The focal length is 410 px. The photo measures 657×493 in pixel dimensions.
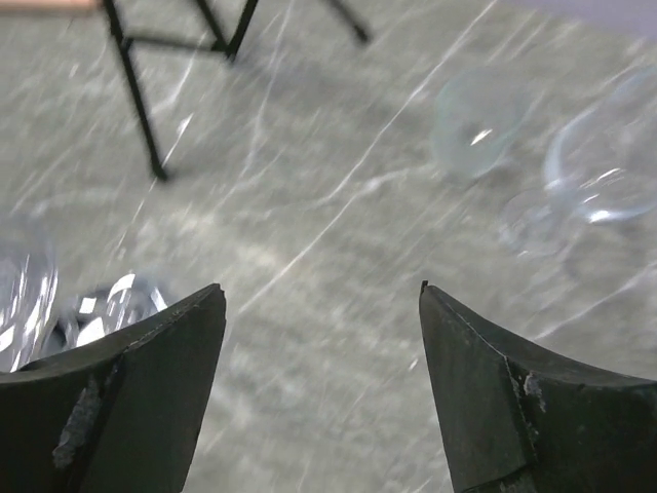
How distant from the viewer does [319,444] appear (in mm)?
374

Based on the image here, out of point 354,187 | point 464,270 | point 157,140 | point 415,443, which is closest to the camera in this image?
point 415,443

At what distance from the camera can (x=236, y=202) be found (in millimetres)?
441

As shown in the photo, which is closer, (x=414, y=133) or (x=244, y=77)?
(x=414, y=133)

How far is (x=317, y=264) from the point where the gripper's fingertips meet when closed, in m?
0.267

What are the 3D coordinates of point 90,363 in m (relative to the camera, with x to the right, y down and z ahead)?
(-0.047, 0.023, 0.076)

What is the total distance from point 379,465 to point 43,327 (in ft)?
1.230

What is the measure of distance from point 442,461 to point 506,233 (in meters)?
0.224

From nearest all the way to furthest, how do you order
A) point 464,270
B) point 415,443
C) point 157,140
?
point 415,443, point 464,270, point 157,140

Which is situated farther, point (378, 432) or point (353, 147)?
point (353, 147)

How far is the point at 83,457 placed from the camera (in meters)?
0.069

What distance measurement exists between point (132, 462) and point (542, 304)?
15.22 inches

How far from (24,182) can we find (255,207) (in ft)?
0.940

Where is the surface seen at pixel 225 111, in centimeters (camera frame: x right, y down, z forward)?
(-12.9, -15.5, 47.0)

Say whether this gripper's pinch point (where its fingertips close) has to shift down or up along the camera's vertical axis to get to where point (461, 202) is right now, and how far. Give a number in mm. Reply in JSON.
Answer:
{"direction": "up", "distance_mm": 61}

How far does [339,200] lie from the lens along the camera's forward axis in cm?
43.0

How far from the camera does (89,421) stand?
0.227 feet

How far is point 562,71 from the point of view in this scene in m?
0.442

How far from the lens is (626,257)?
1.275 feet

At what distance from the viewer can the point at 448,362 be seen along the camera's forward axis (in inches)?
4.43

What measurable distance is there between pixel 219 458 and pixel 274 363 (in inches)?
3.99

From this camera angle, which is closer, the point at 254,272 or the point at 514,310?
the point at 514,310

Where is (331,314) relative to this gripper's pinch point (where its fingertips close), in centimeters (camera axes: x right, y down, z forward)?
(0.0, 5.1, 25.3)

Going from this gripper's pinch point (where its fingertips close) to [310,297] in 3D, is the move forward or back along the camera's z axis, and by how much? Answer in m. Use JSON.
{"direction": "forward", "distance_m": 0.259}

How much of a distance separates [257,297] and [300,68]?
10.70 inches

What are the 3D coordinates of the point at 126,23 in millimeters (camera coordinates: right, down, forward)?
(-270, -286, 516)

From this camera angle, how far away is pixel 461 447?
10.1cm
